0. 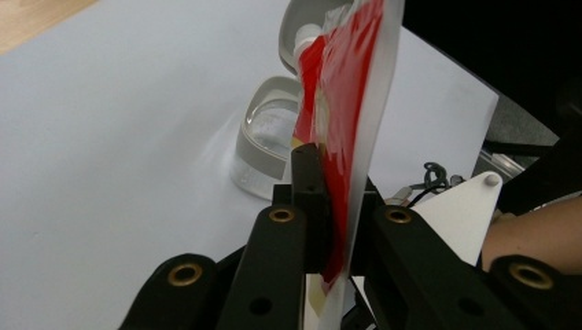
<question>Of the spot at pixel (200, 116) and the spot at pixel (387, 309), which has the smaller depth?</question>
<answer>The spot at pixel (387, 309).</answer>
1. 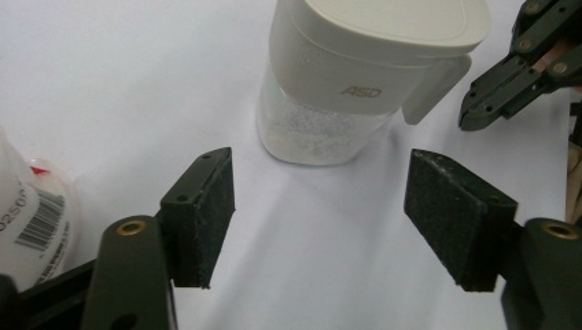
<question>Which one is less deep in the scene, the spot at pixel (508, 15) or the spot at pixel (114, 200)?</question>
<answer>The spot at pixel (114, 200).</answer>
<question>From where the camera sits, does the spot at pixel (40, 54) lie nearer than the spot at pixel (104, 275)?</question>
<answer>Nope.</answer>
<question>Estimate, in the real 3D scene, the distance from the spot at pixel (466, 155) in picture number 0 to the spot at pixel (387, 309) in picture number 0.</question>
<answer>402 millimeters.</answer>
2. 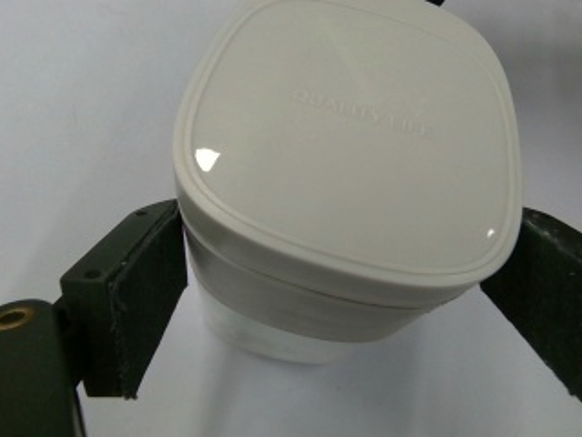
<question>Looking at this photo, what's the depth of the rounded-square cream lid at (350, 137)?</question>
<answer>79 millimeters.</answer>
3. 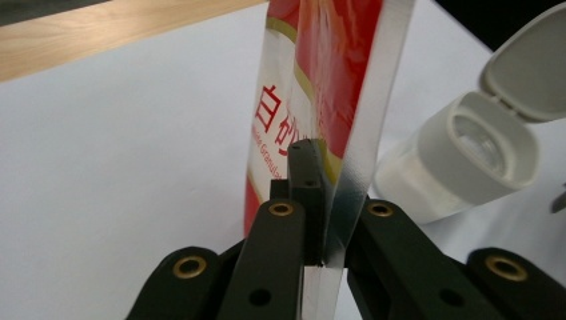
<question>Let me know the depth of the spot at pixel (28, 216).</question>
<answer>197 millimeters.</answer>
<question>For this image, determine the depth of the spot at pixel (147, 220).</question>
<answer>216 millimeters.</answer>
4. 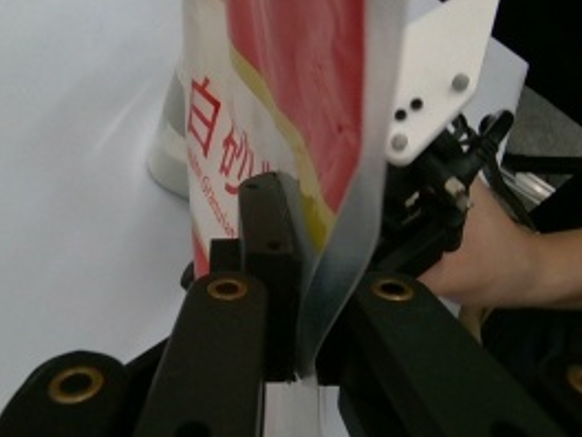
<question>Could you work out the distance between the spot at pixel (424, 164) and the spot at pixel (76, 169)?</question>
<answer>220 millimeters.</answer>
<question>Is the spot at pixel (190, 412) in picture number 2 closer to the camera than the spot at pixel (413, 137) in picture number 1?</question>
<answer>Yep.</answer>
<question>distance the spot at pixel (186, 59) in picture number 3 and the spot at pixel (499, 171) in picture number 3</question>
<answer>302 millimeters.</answer>
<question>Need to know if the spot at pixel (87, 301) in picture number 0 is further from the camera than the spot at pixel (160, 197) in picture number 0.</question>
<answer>Nope.</answer>
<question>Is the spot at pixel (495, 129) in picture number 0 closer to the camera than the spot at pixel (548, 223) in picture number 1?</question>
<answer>Nope.</answer>
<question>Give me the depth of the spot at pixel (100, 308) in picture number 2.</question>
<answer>68 millimeters.</answer>
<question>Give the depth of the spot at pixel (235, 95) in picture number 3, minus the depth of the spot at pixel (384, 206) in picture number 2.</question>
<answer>218 millimeters.</answer>
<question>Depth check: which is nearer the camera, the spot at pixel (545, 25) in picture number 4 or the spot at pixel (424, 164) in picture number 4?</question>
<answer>The spot at pixel (424, 164) in picture number 4.</answer>
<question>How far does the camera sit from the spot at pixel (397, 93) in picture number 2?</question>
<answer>85 millimeters.</answer>
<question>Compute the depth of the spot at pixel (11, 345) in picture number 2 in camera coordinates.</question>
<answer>60 millimeters.</answer>
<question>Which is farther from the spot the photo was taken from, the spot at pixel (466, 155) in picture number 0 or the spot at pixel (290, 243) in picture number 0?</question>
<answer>The spot at pixel (466, 155) in picture number 0.</answer>
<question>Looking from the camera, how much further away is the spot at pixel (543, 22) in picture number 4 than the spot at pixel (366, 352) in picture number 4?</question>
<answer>1129 millimeters.</answer>
